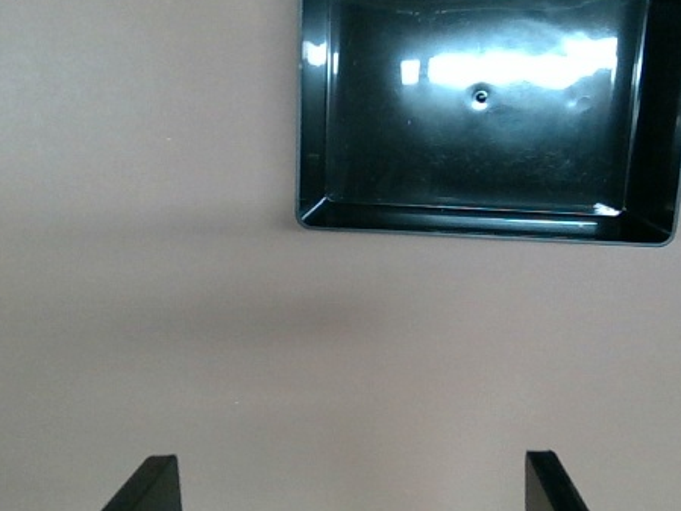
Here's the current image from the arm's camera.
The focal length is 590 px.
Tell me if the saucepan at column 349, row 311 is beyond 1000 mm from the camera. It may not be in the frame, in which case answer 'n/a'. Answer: n/a
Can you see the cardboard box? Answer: No
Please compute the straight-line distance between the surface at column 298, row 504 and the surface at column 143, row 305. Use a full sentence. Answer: The Euclidean distance from the surface at column 298, row 504 to the surface at column 143, row 305 measures 285 mm.
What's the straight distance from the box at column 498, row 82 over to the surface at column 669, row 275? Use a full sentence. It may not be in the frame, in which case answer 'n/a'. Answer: The box at column 498, row 82 and the surface at column 669, row 275 are 261 mm apart.
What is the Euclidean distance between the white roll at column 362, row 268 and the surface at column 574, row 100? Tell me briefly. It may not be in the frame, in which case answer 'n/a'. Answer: n/a
